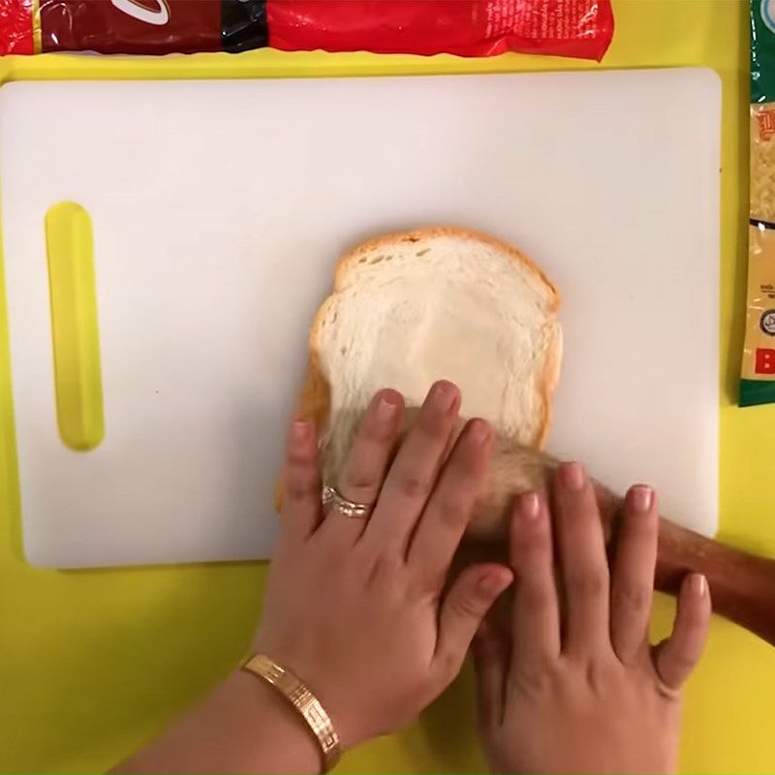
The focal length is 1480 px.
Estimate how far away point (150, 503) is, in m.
0.698
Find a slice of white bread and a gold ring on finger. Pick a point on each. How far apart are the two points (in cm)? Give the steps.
Slice of white bread: pixel (435, 334), depth ~ 68.1 cm
Gold ring on finger: pixel (345, 504), depth ~ 65.2 cm
Offset across the image ~ 8.6 cm
Depth offset = 68.1 - 65.2 = 2.9 cm
Straight-line distance = sqrt(offset across the image**2 + depth offset**2) = sqrt(8.6**2 + 2.9**2) = 9.1 cm
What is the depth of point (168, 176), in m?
0.685
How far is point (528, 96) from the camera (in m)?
0.693
